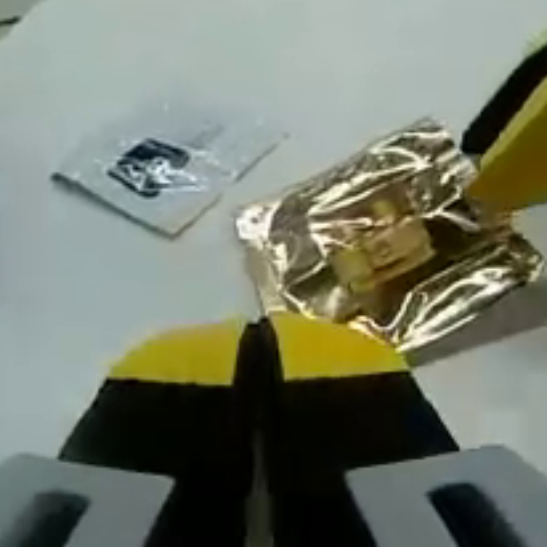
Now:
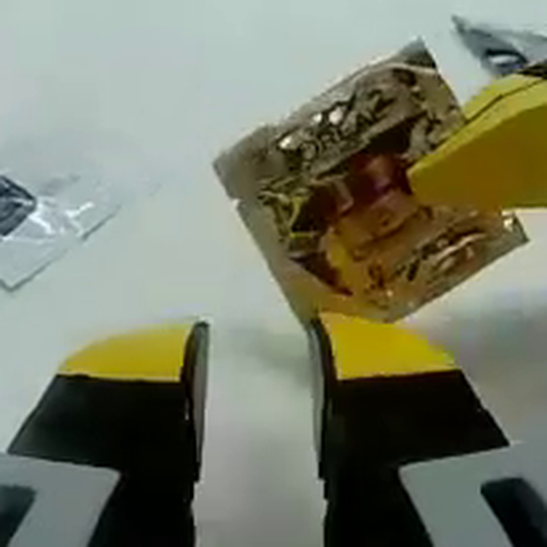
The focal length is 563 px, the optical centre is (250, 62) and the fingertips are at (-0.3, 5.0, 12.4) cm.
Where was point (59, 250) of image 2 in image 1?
[216, 194]
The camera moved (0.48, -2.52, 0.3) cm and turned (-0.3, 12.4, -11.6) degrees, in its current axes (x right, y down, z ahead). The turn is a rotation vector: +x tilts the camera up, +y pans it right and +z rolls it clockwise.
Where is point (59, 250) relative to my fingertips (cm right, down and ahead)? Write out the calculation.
Match in image 1: (216, 194)
Lens distortion: too large to triangulate
Estimated depth: about 16.1 cm
Right of the camera: about -5.9 cm
Down from the camera: about 5.8 cm
Offset = (right, down, depth) - fingertips = (-5.9, 5.8, 16.1) - (-0.3, 5.0, 12.4) = (-5.6, 0.8, 3.7) cm
Between the fingers? no
